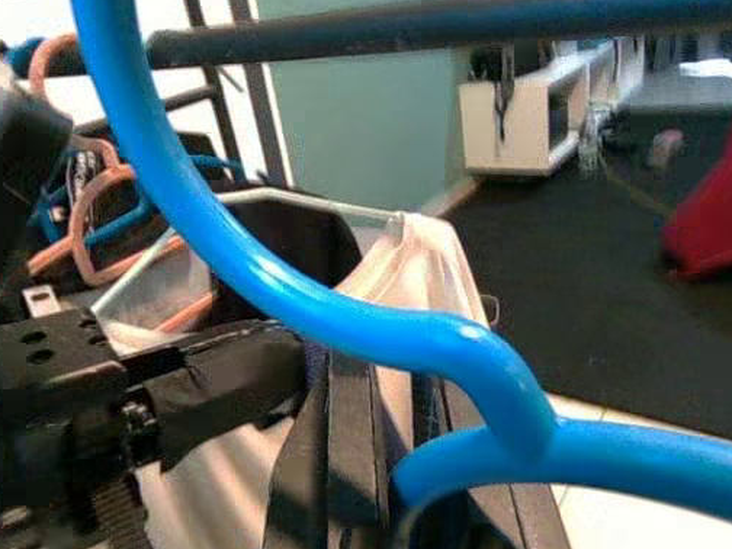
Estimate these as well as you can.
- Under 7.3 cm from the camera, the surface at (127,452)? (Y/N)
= N
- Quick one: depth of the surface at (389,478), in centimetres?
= 7.2
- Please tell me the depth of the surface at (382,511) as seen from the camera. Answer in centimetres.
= 6.7
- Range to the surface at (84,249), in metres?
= 0.357
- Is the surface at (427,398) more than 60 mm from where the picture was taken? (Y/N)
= Y
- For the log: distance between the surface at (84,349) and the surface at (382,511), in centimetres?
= 11.9
